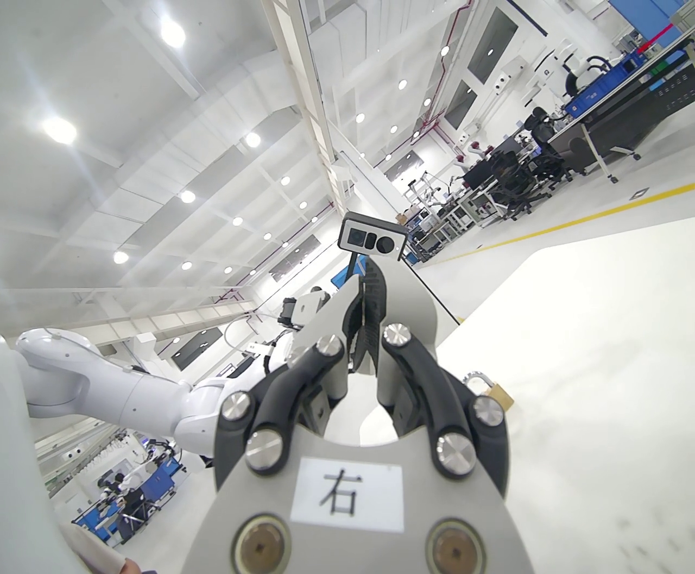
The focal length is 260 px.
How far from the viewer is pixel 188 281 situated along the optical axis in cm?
550.5

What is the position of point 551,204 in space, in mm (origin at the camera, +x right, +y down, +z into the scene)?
(2733, -900, 3473)

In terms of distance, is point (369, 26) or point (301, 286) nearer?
point (369, 26)

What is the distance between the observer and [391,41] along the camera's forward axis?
12.541ft

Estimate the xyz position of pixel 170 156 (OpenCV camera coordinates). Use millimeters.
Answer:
(-2164, -1371, 3023)

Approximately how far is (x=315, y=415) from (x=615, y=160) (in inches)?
168.98

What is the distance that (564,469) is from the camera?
0.669 feet

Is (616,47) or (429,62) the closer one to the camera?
(616,47)

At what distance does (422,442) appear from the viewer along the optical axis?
61 millimetres

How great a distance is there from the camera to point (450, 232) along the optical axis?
616.7 cm

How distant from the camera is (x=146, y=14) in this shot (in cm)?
199.8

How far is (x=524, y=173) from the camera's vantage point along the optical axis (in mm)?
4159

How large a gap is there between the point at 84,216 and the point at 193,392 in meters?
3.864

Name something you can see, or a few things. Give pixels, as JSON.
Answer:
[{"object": "lock", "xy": [497, 394]}]

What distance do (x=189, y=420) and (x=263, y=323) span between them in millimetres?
6086

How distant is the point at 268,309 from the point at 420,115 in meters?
5.973

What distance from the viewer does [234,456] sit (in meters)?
0.061

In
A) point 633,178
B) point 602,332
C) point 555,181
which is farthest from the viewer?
point 555,181
